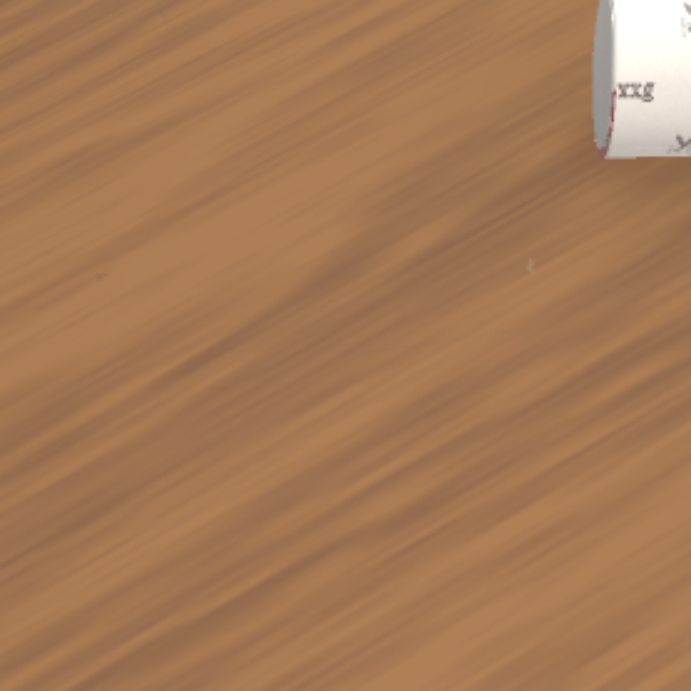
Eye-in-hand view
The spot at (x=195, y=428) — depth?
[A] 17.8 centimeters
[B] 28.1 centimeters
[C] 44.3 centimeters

[A] 17.8 centimeters

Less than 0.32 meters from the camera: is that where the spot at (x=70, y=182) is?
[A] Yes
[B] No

[A] Yes

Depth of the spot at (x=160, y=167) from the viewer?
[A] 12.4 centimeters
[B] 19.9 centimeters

[B] 19.9 centimeters

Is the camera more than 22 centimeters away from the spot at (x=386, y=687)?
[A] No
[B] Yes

[A] No

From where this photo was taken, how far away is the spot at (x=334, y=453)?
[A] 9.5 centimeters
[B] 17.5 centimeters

[B] 17.5 centimeters

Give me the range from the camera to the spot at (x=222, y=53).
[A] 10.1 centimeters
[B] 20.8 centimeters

[B] 20.8 centimeters

